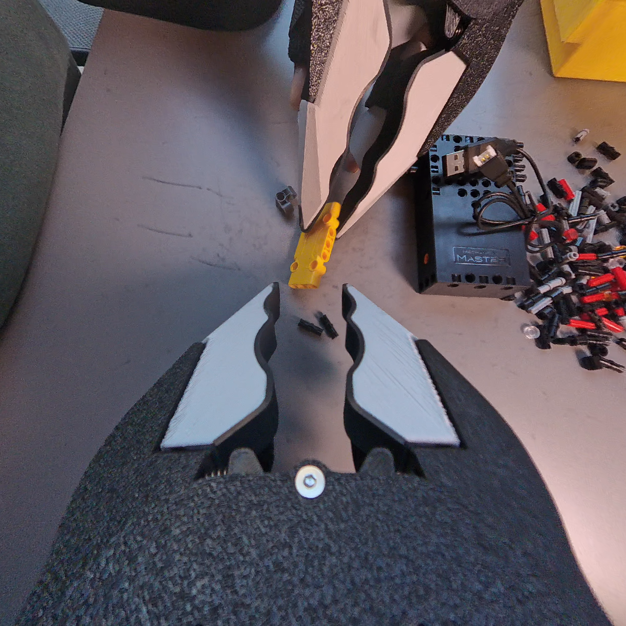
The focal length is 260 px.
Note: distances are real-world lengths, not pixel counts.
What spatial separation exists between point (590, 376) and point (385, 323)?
167mm

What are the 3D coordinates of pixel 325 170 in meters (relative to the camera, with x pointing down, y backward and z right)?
(-0.075, -0.139, 0.006)

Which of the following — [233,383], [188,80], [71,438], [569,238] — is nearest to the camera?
[233,383]

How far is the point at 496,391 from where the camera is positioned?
6.45 inches

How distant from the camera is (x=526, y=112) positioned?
0.210 meters

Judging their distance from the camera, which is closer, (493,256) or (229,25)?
(493,256)

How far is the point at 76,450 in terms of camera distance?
147 mm

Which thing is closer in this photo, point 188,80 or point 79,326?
point 79,326

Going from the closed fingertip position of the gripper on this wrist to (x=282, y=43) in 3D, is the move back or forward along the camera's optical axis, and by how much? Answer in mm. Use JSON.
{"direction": "forward", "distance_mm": 62}

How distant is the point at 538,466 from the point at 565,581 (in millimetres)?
152

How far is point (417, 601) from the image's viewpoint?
0.038 meters

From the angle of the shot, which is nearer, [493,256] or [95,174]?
[493,256]

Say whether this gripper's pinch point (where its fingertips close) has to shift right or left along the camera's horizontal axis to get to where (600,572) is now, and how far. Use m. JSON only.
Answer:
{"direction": "right", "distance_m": 0.159}

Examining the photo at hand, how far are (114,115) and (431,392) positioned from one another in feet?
0.898

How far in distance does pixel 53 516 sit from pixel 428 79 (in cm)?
29.2

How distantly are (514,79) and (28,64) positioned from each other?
13.77 inches

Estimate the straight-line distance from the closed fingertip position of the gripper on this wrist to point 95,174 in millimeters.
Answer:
176

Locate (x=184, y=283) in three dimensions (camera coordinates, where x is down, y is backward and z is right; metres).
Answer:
(-0.019, -0.170, -0.083)

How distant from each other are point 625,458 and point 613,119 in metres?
0.256

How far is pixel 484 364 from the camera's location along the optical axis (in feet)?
0.549

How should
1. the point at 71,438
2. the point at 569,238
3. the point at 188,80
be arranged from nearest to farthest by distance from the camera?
the point at 71,438
the point at 569,238
the point at 188,80

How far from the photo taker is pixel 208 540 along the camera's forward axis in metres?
0.044

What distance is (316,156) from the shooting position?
134 mm

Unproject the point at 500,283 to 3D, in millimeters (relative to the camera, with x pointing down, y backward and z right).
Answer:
(-17, -154, 110)

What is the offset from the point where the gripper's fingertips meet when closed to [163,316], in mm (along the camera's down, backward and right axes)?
(17, -13, -94)

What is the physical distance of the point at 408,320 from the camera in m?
0.171

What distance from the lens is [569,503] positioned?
15.2 centimetres
